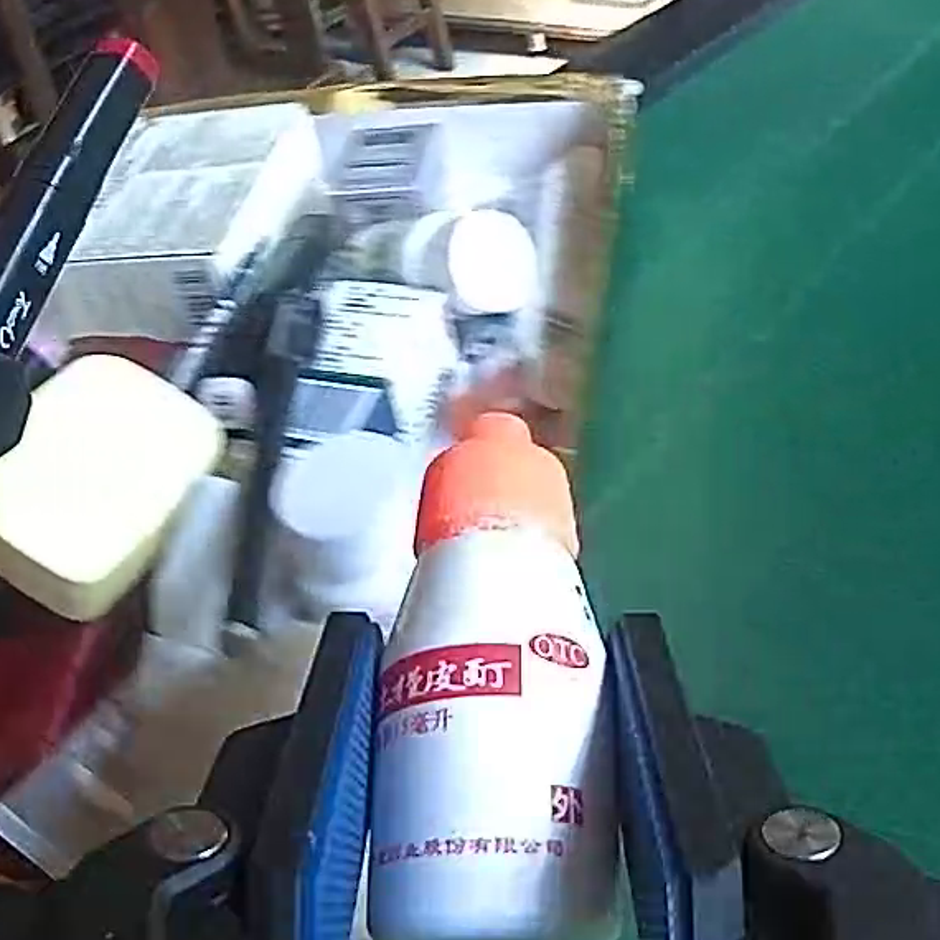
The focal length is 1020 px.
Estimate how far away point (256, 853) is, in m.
0.077
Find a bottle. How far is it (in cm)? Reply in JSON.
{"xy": [490, 742], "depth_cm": 10.2}
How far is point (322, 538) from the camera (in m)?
0.198
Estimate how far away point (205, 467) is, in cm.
22.7
